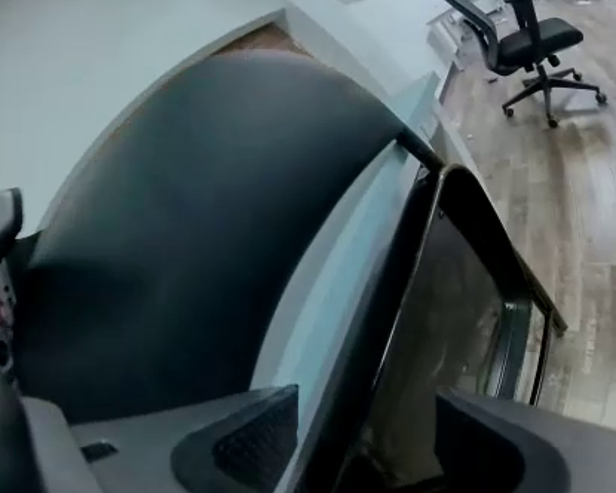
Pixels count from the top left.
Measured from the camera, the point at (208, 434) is 6 centimeters away.
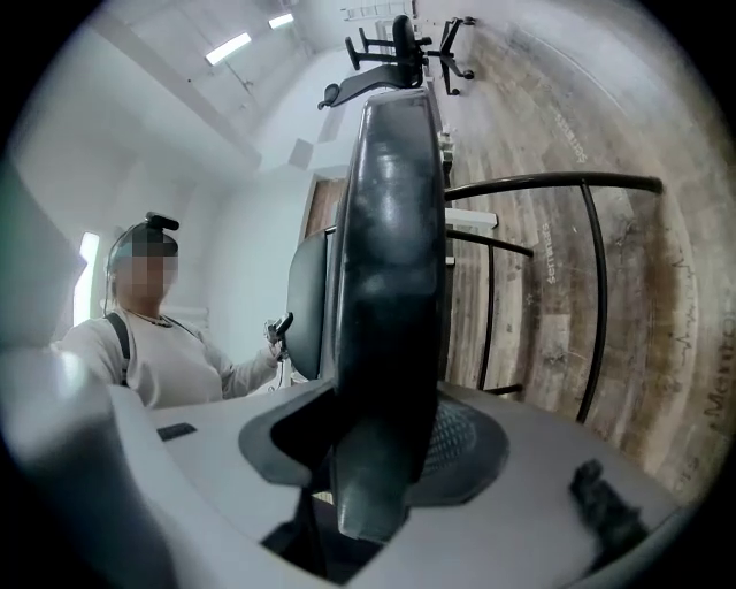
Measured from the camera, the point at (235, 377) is 55 centimeters away.
